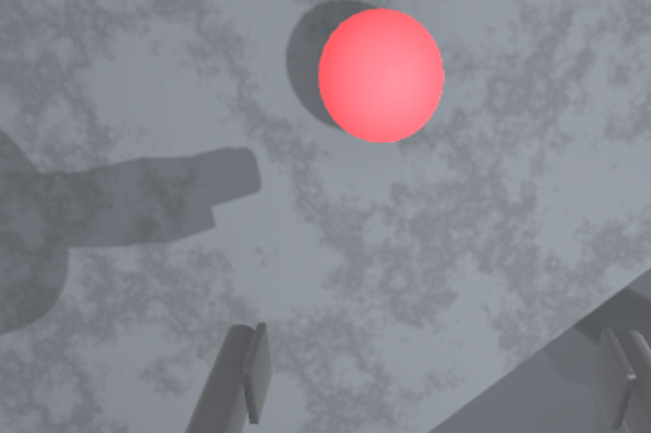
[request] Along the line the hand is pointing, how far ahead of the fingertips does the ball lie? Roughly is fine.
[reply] about 7 inches
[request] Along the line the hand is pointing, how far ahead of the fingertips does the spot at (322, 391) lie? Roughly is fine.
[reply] about 7 inches
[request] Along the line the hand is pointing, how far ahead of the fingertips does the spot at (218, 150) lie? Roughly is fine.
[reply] about 9 inches
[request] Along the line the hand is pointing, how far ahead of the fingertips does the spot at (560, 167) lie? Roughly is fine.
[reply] about 10 inches
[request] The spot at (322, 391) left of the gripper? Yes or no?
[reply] yes
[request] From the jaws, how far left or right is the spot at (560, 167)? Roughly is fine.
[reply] right by 4 inches
